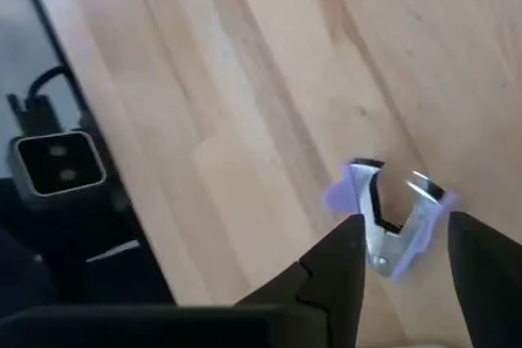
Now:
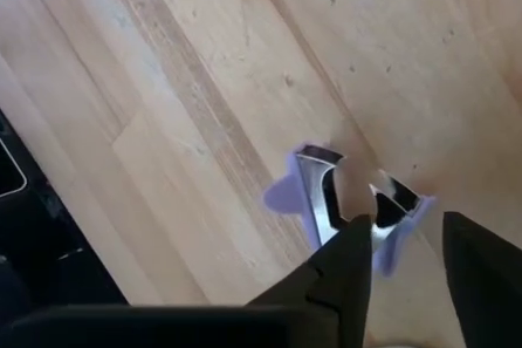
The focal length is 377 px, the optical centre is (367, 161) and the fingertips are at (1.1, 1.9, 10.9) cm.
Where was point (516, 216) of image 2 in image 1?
out of view
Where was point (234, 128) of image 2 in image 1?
[309, 147]
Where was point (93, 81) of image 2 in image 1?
[186, 97]
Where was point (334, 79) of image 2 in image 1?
[402, 112]
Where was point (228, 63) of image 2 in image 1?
[312, 94]
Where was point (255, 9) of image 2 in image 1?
[343, 54]
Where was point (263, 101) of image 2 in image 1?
[338, 125]
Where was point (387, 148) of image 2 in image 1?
[438, 170]
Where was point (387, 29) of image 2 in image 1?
[452, 80]
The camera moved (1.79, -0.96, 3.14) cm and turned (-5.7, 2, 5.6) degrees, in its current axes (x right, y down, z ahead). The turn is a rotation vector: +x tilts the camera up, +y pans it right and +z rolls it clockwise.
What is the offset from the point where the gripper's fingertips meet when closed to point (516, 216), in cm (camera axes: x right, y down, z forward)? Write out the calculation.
In image 1: out of view, so can't triangulate
Depth by eye ~ 11.4 cm
Right of the camera = (x - centre x) * depth / focal length = (516 - 367) * 11.4 / 377 = 4.5 cm
Down from the camera = (y - centre y) * depth / focal length = (216 - 161) * 11.4 / 377 = 1.7 cm
Offset = (right, down, depth) - fingertips = (4.5, 1.7, 11.4) - (1.1, 1.9, 10.9) = (3.4, -0.2, 0.5) cm
Is that point where the fingertips would close? maybe
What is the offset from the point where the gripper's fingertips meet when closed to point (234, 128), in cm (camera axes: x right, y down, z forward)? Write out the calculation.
In image 1: (309, 147)
Lens distortion: small
Without the rotation = (309, 147) rotated by (5.7, -2, -5.6) degrees = (292, 116)
Disparity in x = 292 - 234 = 58 px
Pixels from centre = 292 - 367 = -75 px
Depth = (focal length * move right - pixels from centre * move ahead) / disparity = (377 * 1.79 - (-75) * 3.14) / 58 = (674.83 - (-235.5)) / 58 = 910.33 / 58 = 15.7 cm
Right of the camera = (x - centre x) * depth / focal length = (234 - 367) * 15.7 / 377 = -5.5 cm
Down from the camera = (y - centre y) * depth / focal length = (128 - 161) * 15.7 / 377 = -1.4 cm
Offset = (right, down, depth) - fingertips = (-5.5, -1.4, 15.7) - (1.1, 1.9, 10.9) = (-6.6, -3.3, 4.8) cm
Is that point where the fingertips would close? no
